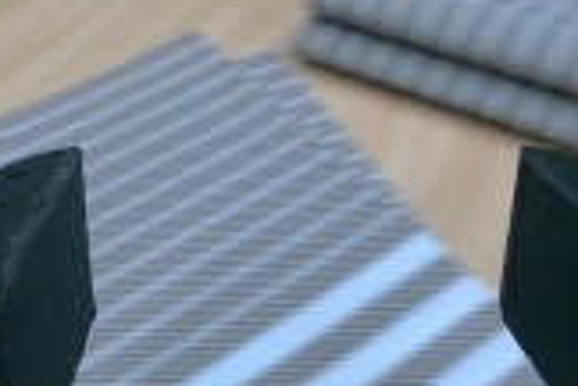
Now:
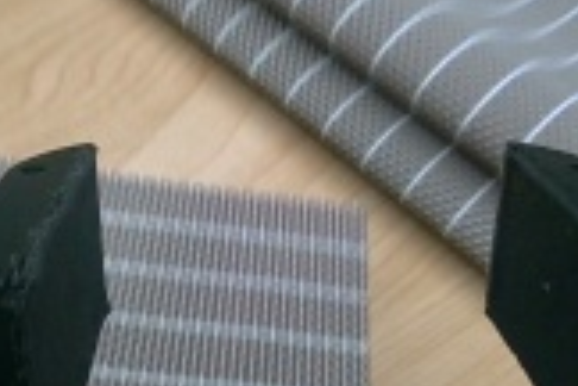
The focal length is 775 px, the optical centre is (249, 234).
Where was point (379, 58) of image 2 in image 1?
[515, 59]
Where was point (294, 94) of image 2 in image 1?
[458, 96]
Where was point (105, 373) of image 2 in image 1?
[436, 282]
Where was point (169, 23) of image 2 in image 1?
[351, 79]
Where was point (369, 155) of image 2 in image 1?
[523, 119]
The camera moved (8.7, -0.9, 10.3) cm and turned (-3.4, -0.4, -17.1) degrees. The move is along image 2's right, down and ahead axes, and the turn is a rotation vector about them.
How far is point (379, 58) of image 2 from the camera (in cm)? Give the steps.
Match in image 1: (515, 59)
Lens distortion: small
With the camera's turn undone = (515, 59) rotated by (3.4, 0.4, 17.1) degrees = (571, 99)
Shift in x = 571 - 379 = 192 px
Pixels from centre = 571 - 249 = 322 px
Depth = (focal length * move right - pixels from centre * move ahead) / shift = (775 * 8.7 - 322 * 10.3) / 192 = (6742.5 - 3316.6) / 192 = 3425.9 / 192 = 17.8 cm
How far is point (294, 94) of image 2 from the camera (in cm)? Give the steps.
Match in image 1: (458, 96)
Lens distortion: small
With the camera's turn undone = (458, 96) rotated by (3.4, 0.4, 17.1) degrees = (504, 118)
Shift in x = 504 - 294 = 210 px
Pixels from centre = 504 - 249 = 255 px
Depth = (focal length * move right - pixels from centre * move ahead) / shift = (775 * 8.7 - 255 * 10.3) / 210 = (6742.5 - 2626.5) / 210 = 4116 / 210 = 19.6 cm
